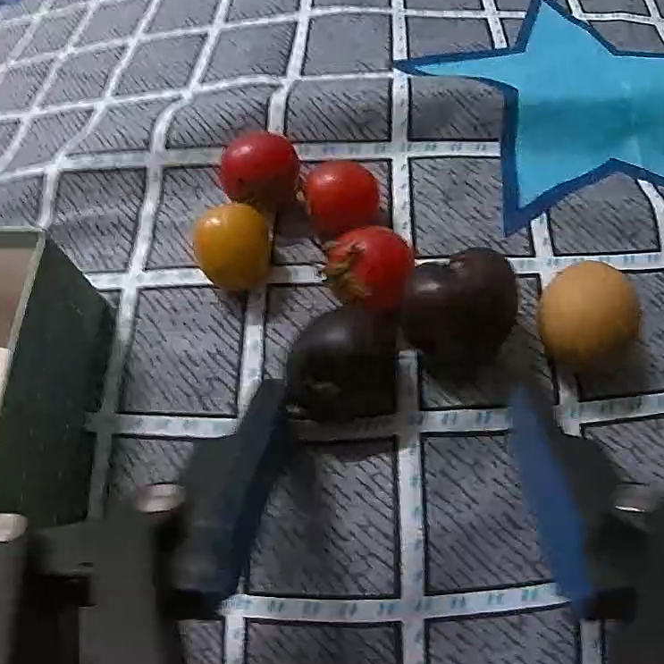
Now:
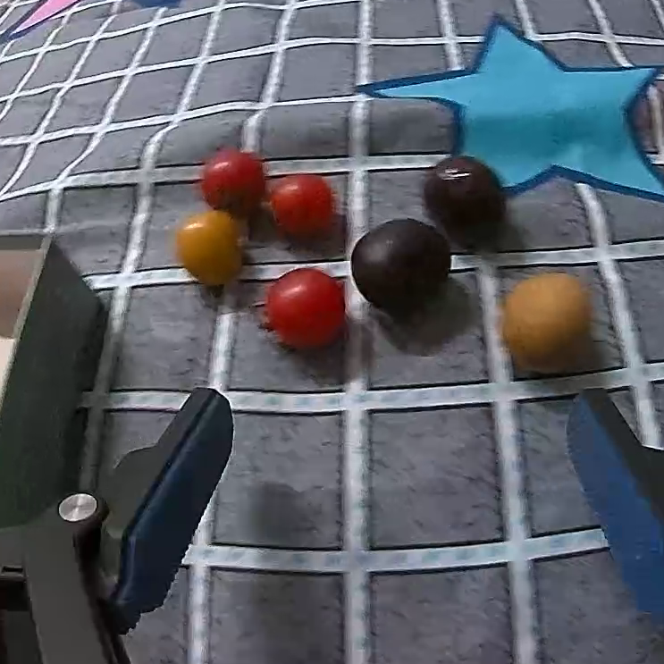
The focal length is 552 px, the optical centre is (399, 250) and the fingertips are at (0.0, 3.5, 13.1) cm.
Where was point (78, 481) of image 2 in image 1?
[86, 512]
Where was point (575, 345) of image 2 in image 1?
[632, 354]
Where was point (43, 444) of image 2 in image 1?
[45, 472]
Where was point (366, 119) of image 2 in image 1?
[406, 98]
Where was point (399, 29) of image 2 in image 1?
[435, 0]
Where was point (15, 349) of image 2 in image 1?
[10, 360]
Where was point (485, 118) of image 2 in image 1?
[537, 103]
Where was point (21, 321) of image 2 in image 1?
[16, 327]
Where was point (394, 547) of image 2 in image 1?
[453, 591]
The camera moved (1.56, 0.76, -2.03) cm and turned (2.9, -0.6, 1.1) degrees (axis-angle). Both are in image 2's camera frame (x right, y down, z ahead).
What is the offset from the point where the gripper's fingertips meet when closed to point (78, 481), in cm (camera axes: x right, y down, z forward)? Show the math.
Match in image 1: (86, 512)
Lens distortion: too large to triangulate
Depth by eye ≈ 12.6 cm
Right of the camera ≈ -9.0 cm
Down from the camera ≈ 6.5 cm
Offset = (right, down, depth) - fingertips = (-9.0, 6.5, 12.6) - (0.0, 3.5, 13.1) = (-9.0, 3.0, -0.5) cm
Between the fingers? no
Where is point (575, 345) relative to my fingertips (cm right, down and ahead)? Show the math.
Match in image 1: (632, 354)
Lens distortion: too large to triangulate
Depth by eye ≈ 13.5 cm
Right of the camera ≈ 4.5 cm
Down from the camera ≈ 2.4 cm
Offset = (right, down, depth) - fingertips = (4.5, 2.4, 13.5) - (0.0, 3.5, 13.1) = (4.5, -1.1, 0.4) cm
Between the fingers? maybe
